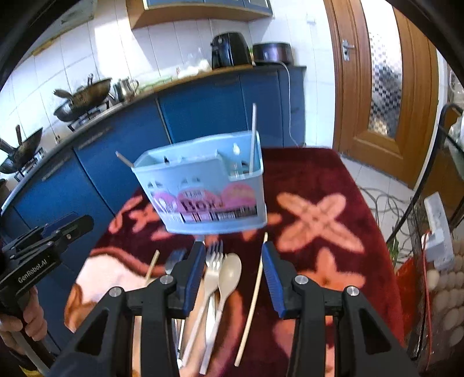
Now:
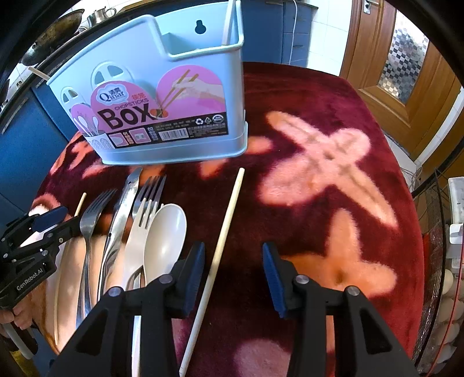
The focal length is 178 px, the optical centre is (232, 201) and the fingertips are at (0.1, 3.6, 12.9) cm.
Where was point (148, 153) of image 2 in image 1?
[207, 226]
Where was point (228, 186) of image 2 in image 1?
[259, 244]
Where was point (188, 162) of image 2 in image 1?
[234, 232]
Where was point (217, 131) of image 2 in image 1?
[251, 214]
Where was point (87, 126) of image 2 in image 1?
[166, 206]
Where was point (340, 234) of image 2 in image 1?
[323, 260]
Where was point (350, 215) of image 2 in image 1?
[329, 249]
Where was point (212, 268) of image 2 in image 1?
[255, 286]
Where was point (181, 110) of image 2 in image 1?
[232, 204]
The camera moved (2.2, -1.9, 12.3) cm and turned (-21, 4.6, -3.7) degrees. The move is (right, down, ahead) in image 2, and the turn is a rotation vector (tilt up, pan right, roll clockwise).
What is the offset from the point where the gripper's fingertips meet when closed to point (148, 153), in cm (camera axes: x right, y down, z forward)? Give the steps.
In image 1: (207, 226)
Lens distortion: too large to triangulate
Estimated depth ≈ 15.9 cm
Right of the camera ≈ -8.4 cm
Down from the camera ≈ -4.8 cm
From the fingertips = (right, down, depth) - fingertips = (-8.4, -4.8, 15.9) - (0.1, 3.6, 12.9) = (-8.5, -8.4, 3.0) cm
Between the fingers? no
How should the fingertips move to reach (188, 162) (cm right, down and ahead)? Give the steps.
In image 1: (234, 232)
Lens distortion: small
Without the rotation = (234, 232) rotated by (21, -4.6, 3.7) degrees = (220, 166)
Parallax in x = 220 - 188 = 32 px
Pixels from centre = 220 - 232 = -12 px
Depth = (focal length * move right - pixels from centre * move ahead) / parallax = (178 * 2.2 - (-12) * 12.3) / 32 = (391.6 - (-147.6)) / 32 = 539.2 / 32 = 16.9 cm
Right of the camera ≈ -4.4 cm
Down from the camera ≈ -3.8 cm
From the fingertips = (right, down, depth) - fingertips = (-4.4, -3.8, 16.9) - (0.1, 3.6, 12.9) = (-4.5, -7.4, 4.0) cm
Between the fingers? no
